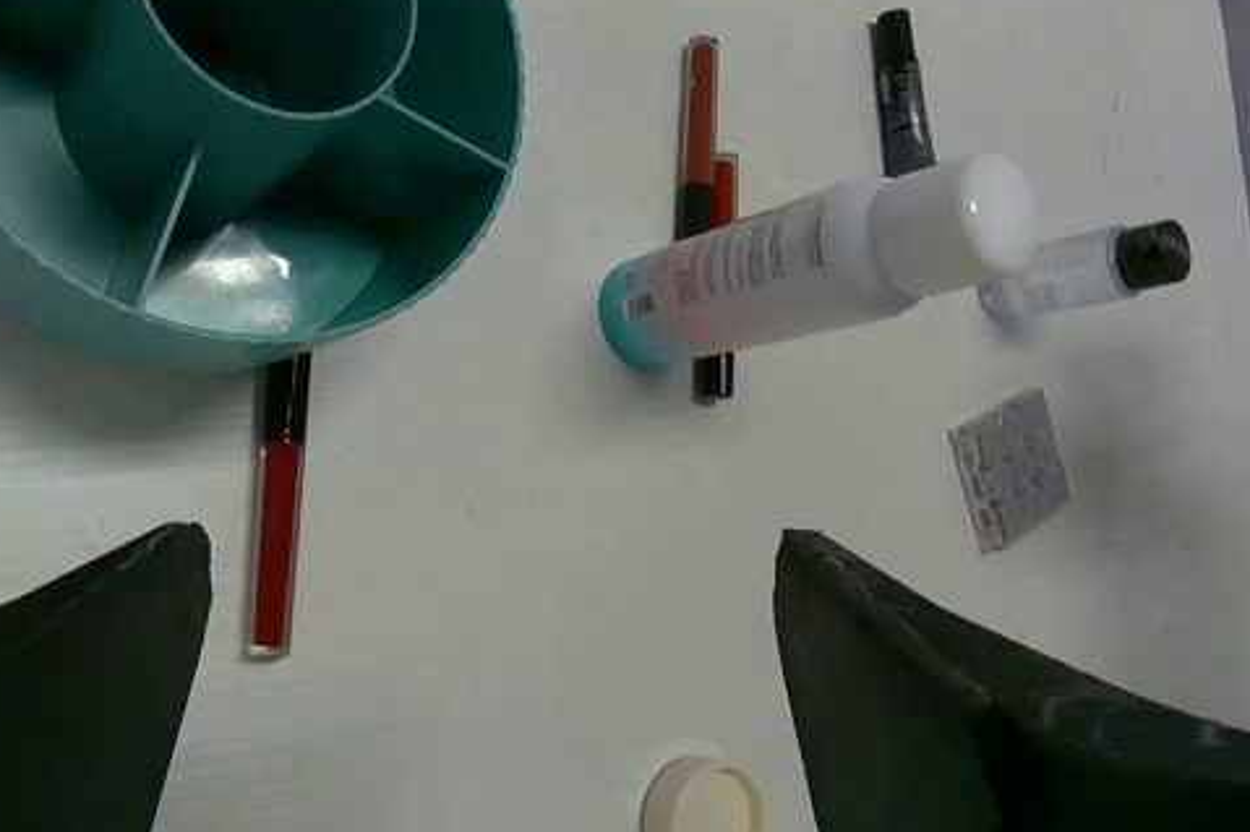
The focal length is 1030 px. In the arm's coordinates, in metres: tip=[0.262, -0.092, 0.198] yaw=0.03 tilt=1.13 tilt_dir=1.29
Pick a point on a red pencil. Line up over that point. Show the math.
Red pencil: pixel (285, 387)
Going straight down, the gripper lands at: (163, 570)
Gap right in the picture ≈ 0.032 m
Gap up in the picture ≈ 0.057 m
Picture right, in the arm's axes = (cos(yaw), sin(yaw)) = (cos(0.03), sin(0.03)) = (1.000, 0.030)
Picture up, in the arm's axes = (-sin(yaw), cos(yaw)) = (-0.030, 1.000)
Move = gap right · picture right + gap up · picture up = 0.032 · (1.000, 0.030) + 0.057 · (-0.030, 1.000) = (0.030, 0.058) m
Goal = tip + move = (0.262, -0.092) + (0.030, 0.058) = (0.292, -0.034) m
Distance to move = √(0.030² + 0.058²) = 0.065 m
Already lined up (within 0.02 m)? 0.065 ≥ 0.02, so no
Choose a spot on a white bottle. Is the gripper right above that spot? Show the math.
White bottle: pixel (841, 256)
Going straight down, the gripper lands at: (163, 570)
Gap right in the picture ≈ 0.158 m
Gap up in the picture ≈ 0.092 m
Picture right, in the arm's axes = (cos(yaw), sin(yaw)) = (cos(0.03), sin(0.03)) = (1.000, 0.030)
Picture up, in the arm's axes = (-sin(yaw), cos(yaw)) = (-0.030, 1.000)
Move = gap right · picture right + gap up · picture up = 0.158 · (1.000, 0.030) + 0.092 · (-0.030, 1.000) = (0.155, 0.097) m
Goal = tip + move = (0.262, -0.092) + (0.155, 0.097) = (0.417, 0.005) m
Distance to move = √(0.155² + 0.097²) = 0.183 m
Lined up (within 0.02 m)? 0.183 ≥ 0.02, so no
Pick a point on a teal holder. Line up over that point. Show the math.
Teal holder: pixel (314, 74)
Going straight down, the gripper lands at: (163, 570)
Gap right in the picture ≈ 0.017 m
Gap up in the picture ≈ 0.136 m
Picture right, in the arm's axes = (cos(yaw), sin(yaw)) = (cos(0.03), sin(0.03)) = (1.000, 0.030)
Picture up, in the arm's axes = (-sin(yaw), cos(yaw)) = (-0.030, 1.000)
Move = gap right · picture right + gap up · picture up = 0.017 · (1.000, 0.030) + 0.136 · (-0.030, 1.000) = (0.013, 0.137) m
Goal = tip + move = (0.262, -0.092) + (0.013, 0.137) = (0.275, 0.045) m
Distance to move = √(0.013² + 0.137²) = 0.138 m
Already lined up (within 0.02 m)? 0.138 ≥ 0.02, so no
